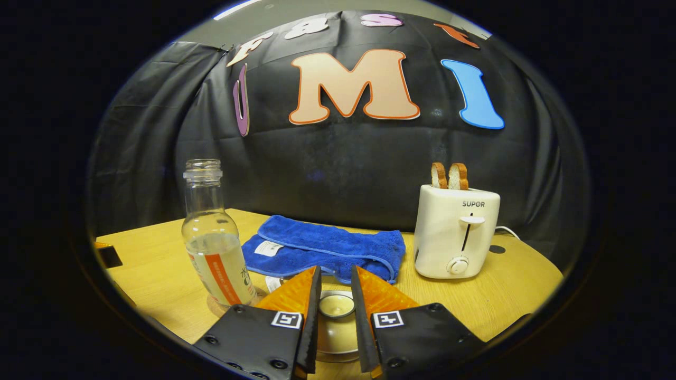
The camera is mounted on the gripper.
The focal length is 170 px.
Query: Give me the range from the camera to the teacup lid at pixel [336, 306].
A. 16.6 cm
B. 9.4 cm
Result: B. 9.4 cm
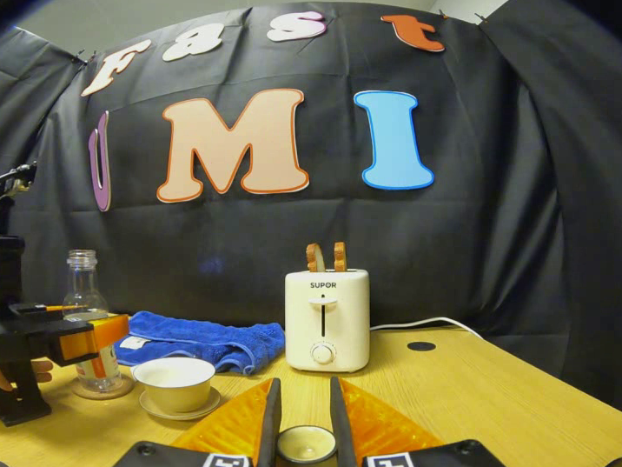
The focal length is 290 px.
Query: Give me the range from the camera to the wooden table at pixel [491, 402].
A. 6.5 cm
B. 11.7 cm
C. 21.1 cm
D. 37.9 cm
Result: C. 21.1 cm
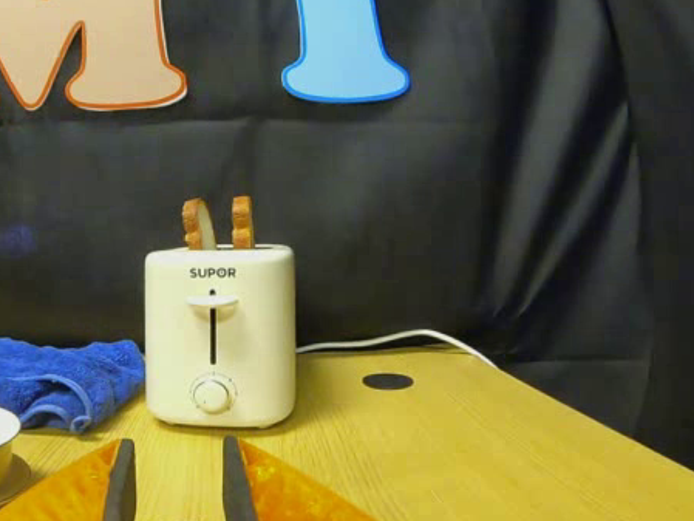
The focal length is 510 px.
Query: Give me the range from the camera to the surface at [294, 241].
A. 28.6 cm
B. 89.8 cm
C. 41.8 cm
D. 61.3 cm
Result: D. 61.3 cm
